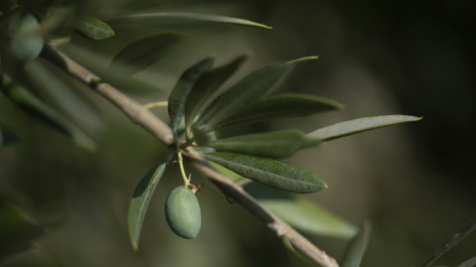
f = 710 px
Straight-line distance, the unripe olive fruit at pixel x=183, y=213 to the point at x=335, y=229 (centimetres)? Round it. About 13 cm
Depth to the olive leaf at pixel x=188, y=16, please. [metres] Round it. About 0.27 m
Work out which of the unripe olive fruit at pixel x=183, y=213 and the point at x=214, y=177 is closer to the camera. The unripe olive fruit at pixel x=183, y=213
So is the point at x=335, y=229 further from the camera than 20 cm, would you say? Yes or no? Yes
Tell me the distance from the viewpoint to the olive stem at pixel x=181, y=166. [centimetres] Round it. About 26 cm
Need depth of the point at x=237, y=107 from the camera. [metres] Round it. About 0.24 m
